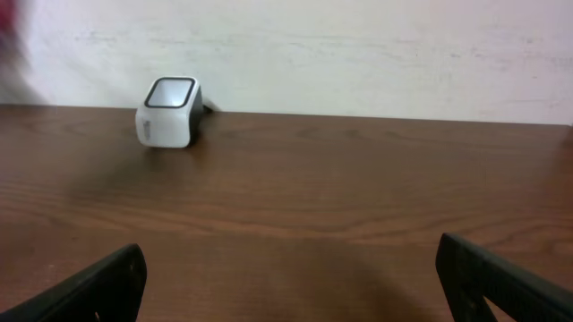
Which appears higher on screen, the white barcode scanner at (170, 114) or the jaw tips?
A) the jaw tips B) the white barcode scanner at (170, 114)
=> B) the white barcode scanner at (170, 114)
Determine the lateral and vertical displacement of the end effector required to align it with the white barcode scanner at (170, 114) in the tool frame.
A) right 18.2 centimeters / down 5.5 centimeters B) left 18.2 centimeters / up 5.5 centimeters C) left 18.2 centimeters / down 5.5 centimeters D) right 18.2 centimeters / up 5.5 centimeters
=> C) left 18.2 centimeters / down 5.5 centimeters
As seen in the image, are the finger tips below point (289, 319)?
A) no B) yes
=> A) no
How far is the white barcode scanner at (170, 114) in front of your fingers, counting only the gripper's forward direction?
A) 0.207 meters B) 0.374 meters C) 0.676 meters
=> B) 0.374 meters
